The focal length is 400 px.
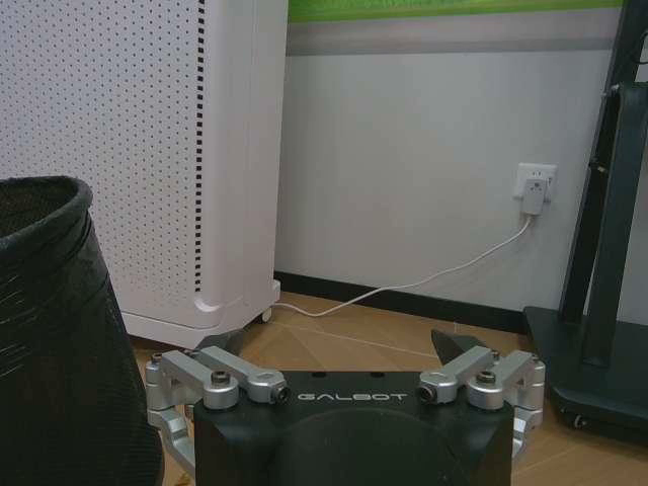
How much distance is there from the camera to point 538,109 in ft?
3.086

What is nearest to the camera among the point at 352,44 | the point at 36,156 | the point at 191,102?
the point at 191,102

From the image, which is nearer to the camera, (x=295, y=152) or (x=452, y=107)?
(x=452, y=107)

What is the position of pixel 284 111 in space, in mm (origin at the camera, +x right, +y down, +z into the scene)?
(-100, -389, 1145)

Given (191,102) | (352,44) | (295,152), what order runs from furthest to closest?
(295,152), (352,44), (191,102)

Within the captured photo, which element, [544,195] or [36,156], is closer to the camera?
[36,156]

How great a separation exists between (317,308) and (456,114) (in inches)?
24.70

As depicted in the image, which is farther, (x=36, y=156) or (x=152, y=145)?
(x=36, y=156)

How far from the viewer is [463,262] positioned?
1.060 meters

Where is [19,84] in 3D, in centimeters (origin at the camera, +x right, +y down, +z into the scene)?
(-55.4, -30.1, 73.0)

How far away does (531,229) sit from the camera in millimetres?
992

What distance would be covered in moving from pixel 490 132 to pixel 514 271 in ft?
1.186

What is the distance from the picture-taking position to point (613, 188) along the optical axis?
694 mm

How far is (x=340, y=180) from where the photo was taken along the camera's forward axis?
1.127m

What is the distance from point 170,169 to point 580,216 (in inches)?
33.29

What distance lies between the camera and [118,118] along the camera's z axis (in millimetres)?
676

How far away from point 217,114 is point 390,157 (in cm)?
55.9

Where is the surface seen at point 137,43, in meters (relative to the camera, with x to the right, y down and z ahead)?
(-0.295, -0.331, 0.639)

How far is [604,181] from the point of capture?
815 mm

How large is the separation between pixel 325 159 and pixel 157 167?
0.557m

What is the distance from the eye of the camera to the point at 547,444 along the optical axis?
619mm

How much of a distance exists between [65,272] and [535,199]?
981 mm

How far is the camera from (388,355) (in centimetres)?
87.4
